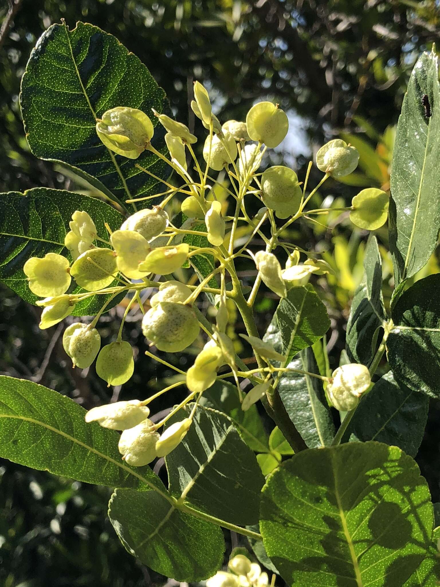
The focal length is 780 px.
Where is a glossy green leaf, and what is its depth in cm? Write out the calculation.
Position in the image: (82, 100)
Edges: (49, 27), (140, 205)
Apparent size = sqrt((140 - 49)**2 + (205 - 27)**2) = 200 px
Actual size ~ 6.8 cm
Distance = focal length * actual size / apparent size = 780 * 6.8 / 200 = 26.5 cm
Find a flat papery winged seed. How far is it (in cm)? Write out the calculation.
Position in the image: (118, 414)
Edges: (85, 417), (149, 412)
Apparent size = sqrt((149 - 85)**2 + (417 - 412)**2) = 64 px
Actual size ~ 1.8 cm
Distance = focal length * actual size / apparent size = 780 * 1.8 / 64 = 21.9 cm
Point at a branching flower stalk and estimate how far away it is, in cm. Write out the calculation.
Position in the image: (225, 253)
Edges: (129, 461), (263, 102)
Apparent size = sqrt((263 - 129)**2 + (461 - 102)**2) = 383 px
Actual size ~ 11.1 cm
Distance = focal length * actual size / apparent size = 780 * 11.1 / 383 = 22.6 cm
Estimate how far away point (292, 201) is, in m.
0.228
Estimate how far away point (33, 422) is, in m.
0.232
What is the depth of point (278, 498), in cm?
20.8
